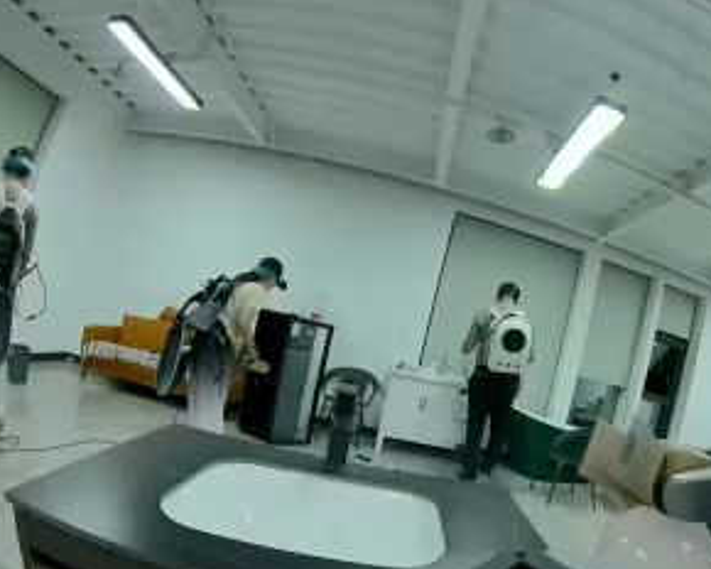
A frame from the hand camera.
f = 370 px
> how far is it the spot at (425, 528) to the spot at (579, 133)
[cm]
around 227.5cm
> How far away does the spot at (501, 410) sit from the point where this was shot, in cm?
around 263.2cm
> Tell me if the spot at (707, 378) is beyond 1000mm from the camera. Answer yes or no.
yes
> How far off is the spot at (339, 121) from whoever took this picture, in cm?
around 364.4cm
